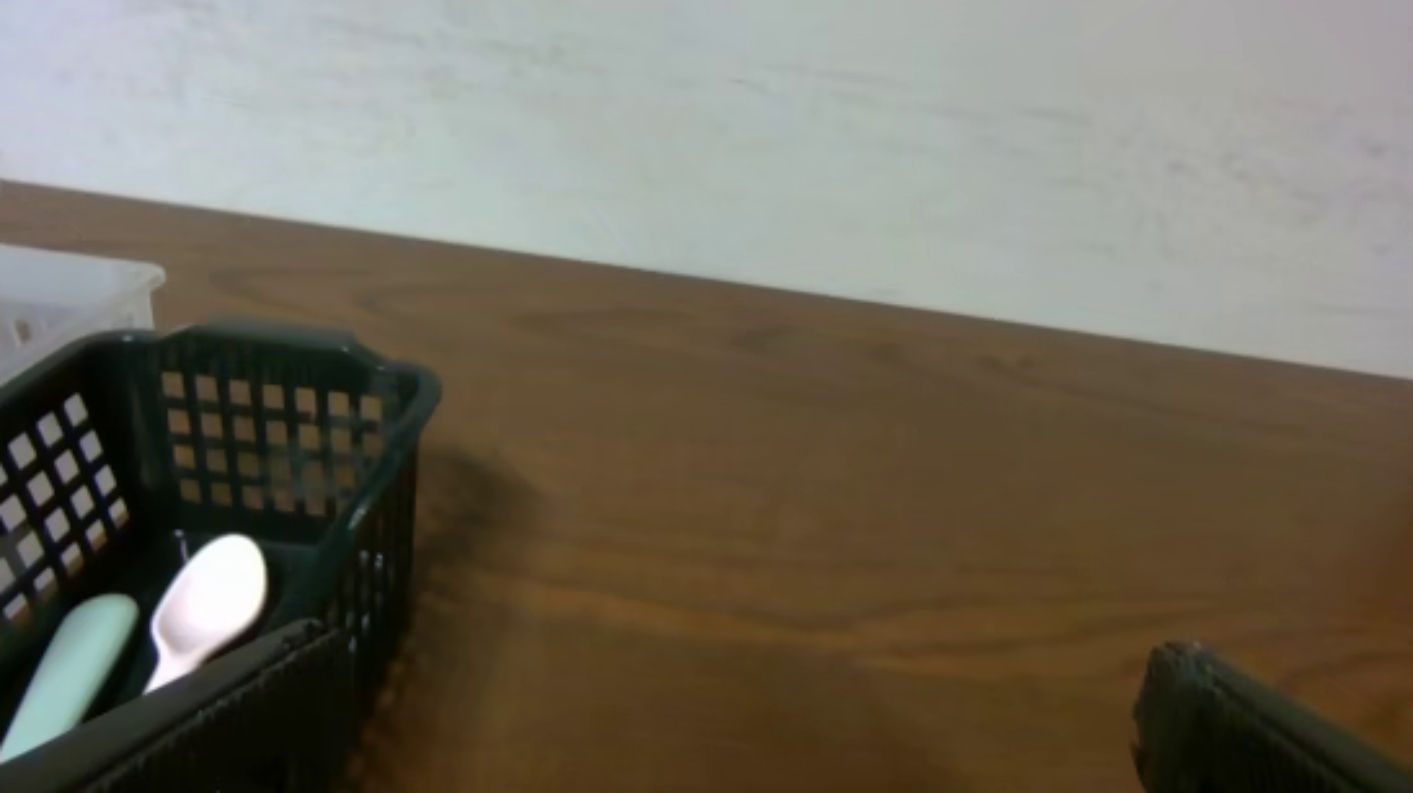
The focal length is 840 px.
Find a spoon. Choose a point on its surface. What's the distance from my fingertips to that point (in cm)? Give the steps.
Where the fingertips would meet: pixel (737, 699), depth ≈ 9.5 cm
Spoon: pixel (210, 605), depth ≈ 28.8 cm
Ahead = object depth − fingertip depth = 28.8 − 9.5 = 19.3 cm
Right of the fingertips ≈ -18.3 cm
Down from the fingertips ≈ 3.9 cm
Distance = √(ahead² + right² + down²) = √(19.3² + (-18.3)² + 3.9²) = 26.9 cm
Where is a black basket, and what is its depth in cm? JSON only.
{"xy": [192, 435], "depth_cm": 31.0}
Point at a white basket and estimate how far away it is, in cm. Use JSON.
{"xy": [14, 300], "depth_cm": 32.1}
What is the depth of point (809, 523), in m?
0.394
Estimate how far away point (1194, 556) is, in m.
0.409
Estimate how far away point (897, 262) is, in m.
0.592
